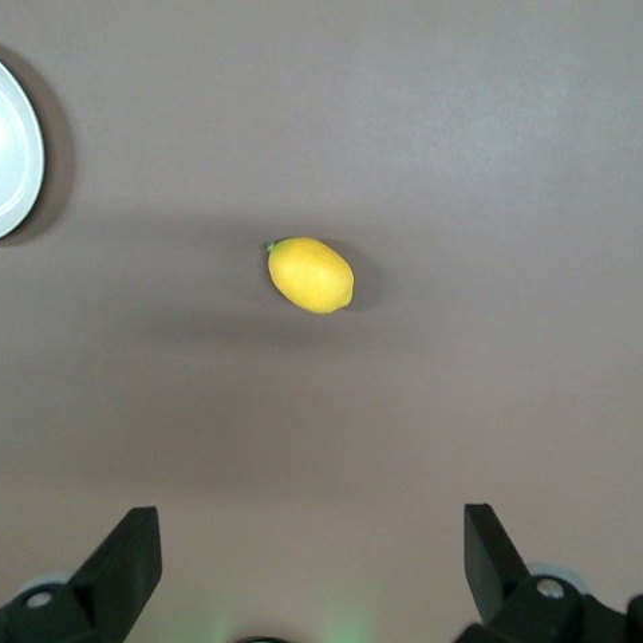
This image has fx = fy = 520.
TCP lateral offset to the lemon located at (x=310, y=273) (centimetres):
2.1 left
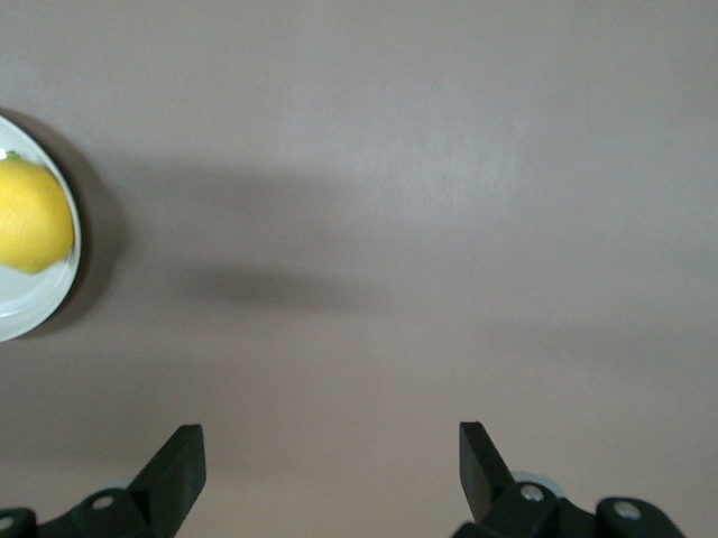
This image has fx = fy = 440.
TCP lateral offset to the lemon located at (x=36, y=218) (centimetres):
23.0 left
